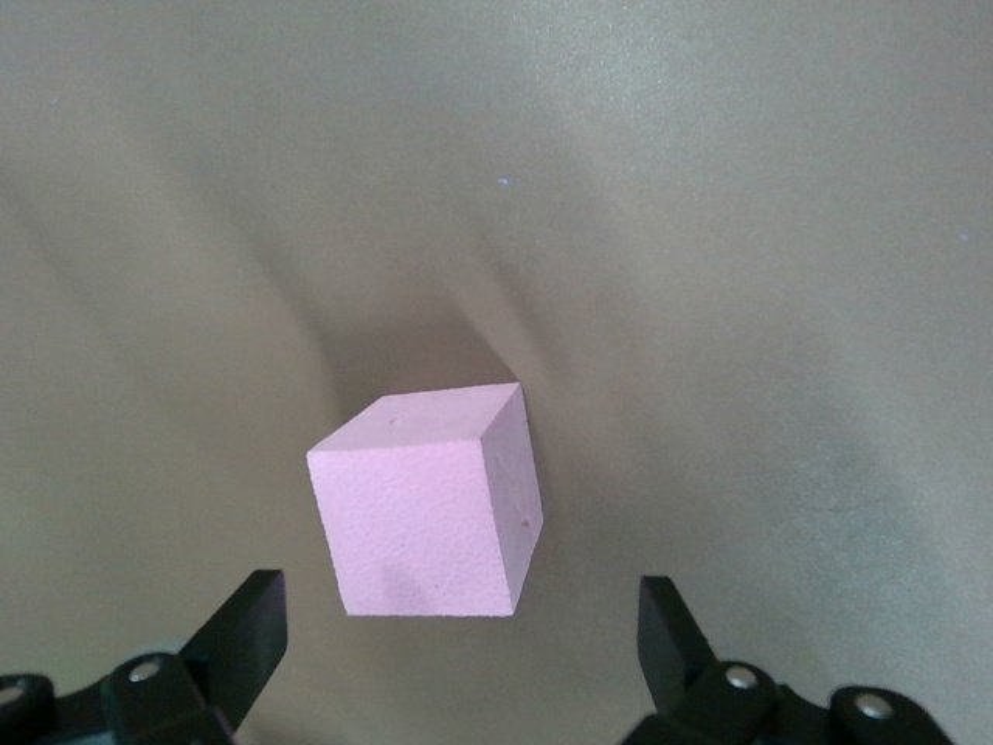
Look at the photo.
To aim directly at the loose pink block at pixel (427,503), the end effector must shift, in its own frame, up.
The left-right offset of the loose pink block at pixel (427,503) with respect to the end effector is 0.013 meters to the left.
